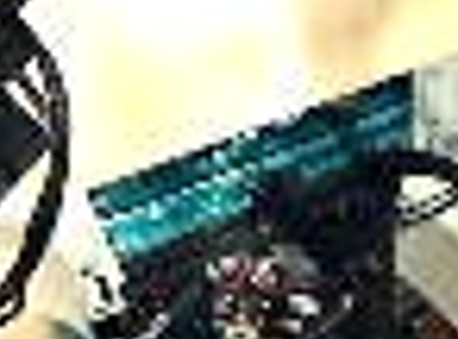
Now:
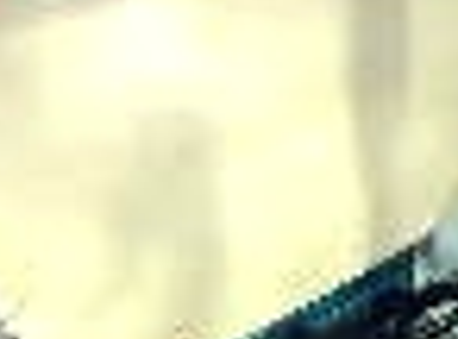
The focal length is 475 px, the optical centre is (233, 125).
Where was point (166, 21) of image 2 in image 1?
out of view
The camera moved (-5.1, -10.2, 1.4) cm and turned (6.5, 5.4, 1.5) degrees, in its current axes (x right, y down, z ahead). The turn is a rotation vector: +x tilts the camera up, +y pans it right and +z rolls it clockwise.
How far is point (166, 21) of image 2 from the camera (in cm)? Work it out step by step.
Match in image 1: out of view, so can't triangulate
Depth by eye ≈ 22.6 cm
